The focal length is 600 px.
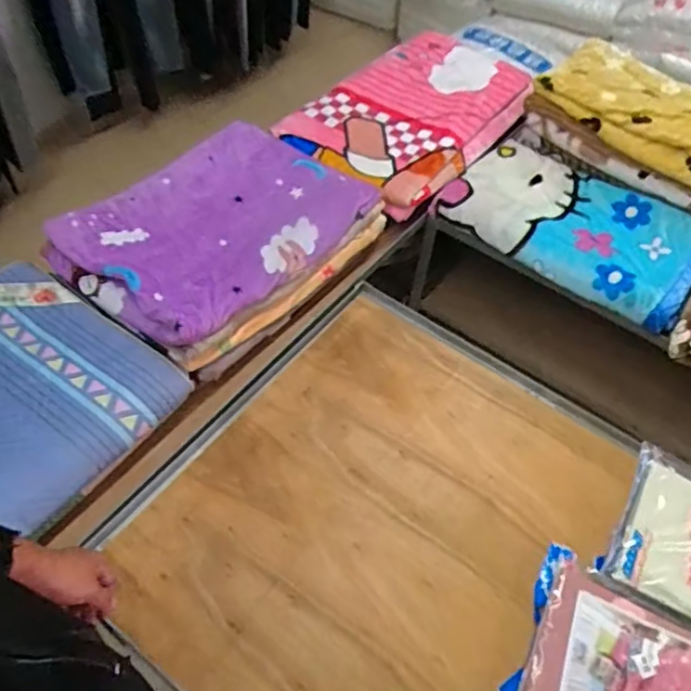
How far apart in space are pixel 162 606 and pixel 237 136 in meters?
1.052

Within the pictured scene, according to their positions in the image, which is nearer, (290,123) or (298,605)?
(298,605)

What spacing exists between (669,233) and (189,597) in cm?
144.5

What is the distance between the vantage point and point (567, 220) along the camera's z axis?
1.603 m

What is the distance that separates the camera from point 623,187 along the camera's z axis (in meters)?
1.693

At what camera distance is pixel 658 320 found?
1432 millimetres

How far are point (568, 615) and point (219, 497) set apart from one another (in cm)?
67.1

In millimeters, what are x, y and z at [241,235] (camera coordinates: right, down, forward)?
(-236, -251, 1377)

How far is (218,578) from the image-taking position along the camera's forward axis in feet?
3.597

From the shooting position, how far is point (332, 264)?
140.0cm

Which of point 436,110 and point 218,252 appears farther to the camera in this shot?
point 436,110

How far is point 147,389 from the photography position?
1.177 m

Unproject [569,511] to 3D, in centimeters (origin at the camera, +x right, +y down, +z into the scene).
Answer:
(45.9, 33.9, 123.7)

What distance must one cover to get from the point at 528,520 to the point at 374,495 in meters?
0.315

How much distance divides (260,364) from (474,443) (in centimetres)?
49.5

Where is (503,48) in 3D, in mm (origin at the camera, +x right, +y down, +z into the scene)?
(543, -1018, 2072)

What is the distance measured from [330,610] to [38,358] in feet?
2.386

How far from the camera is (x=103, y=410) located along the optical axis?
1.129 metres

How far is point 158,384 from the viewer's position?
3.877 ft

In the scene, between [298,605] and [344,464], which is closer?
[298,605]

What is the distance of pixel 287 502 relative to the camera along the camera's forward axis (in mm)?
1194

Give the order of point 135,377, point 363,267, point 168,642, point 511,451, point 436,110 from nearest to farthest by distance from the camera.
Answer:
point 168,642 < point 135,377 < point 511,451 < point 363,267 < point 436,110

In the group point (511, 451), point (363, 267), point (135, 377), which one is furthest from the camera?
point (363, 267)
